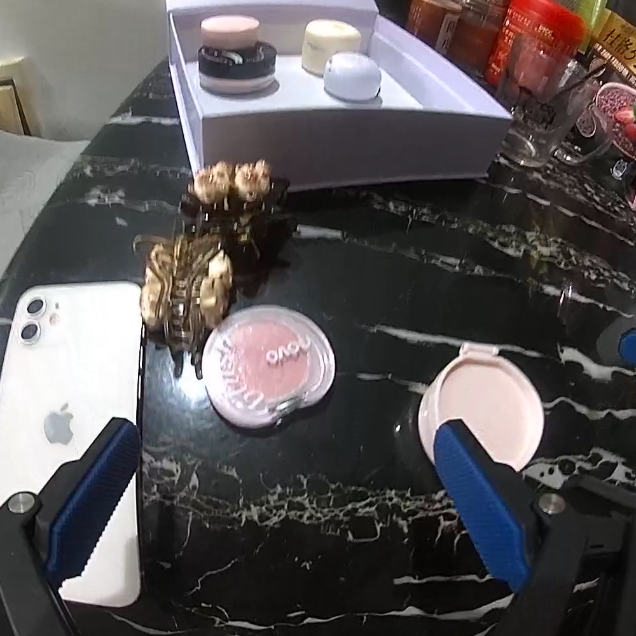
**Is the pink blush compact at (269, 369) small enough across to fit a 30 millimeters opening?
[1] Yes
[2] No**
2

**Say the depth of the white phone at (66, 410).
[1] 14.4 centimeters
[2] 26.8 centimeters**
1

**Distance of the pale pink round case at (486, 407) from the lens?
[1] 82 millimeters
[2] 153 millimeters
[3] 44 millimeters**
2

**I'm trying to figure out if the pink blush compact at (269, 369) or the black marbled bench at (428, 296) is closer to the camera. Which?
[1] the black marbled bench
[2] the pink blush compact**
2

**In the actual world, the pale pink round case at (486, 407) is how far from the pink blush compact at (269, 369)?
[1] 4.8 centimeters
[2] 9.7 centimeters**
2

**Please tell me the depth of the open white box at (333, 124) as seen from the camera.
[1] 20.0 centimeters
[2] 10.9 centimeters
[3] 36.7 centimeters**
1

